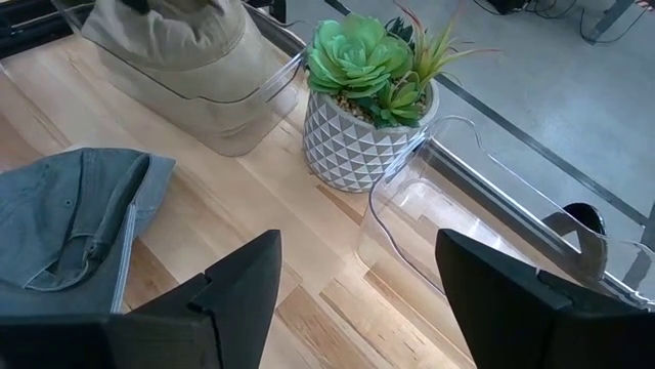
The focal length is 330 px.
Prompt: Could you estimate how far the plant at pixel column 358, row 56 is from the gripper's fingertips in each direction? Please give signed x, y, z in cm, where the axes are x right, y down, z forward.
Response: (1.3, -13.3, 18.8)

